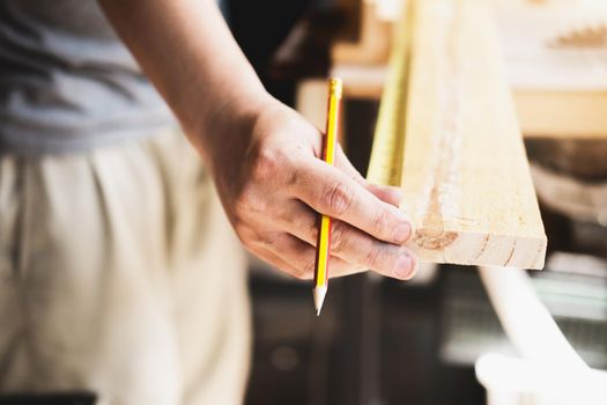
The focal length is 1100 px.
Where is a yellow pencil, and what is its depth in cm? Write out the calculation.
Pixel: (325, 220)
Opposite edges: (318, 315), (334, 79)
Apparent size = sqrt((334 - 318)**2 + (315 - 79)**2) = 237 px
Physical size ~ 17.6 cm
Distance from the camera = focal length * physical size / apparent size = 1100 * 17.6 / 237 = 81.7 cm
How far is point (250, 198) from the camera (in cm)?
86.1
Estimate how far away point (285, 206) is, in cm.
84.6
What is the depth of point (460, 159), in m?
0.922
